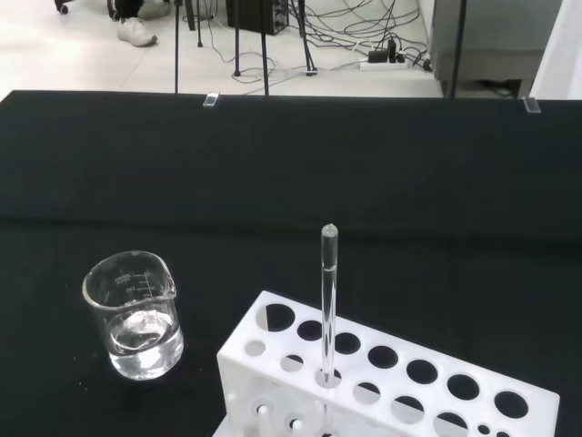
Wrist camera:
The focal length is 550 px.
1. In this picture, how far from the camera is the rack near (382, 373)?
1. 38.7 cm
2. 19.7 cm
1
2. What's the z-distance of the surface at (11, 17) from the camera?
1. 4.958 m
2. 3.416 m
2
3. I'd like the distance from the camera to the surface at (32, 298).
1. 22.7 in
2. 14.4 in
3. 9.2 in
1
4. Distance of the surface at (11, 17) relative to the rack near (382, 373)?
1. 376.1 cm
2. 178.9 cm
1
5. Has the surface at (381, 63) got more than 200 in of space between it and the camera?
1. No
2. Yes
1
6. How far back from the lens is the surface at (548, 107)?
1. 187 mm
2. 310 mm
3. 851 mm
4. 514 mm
3
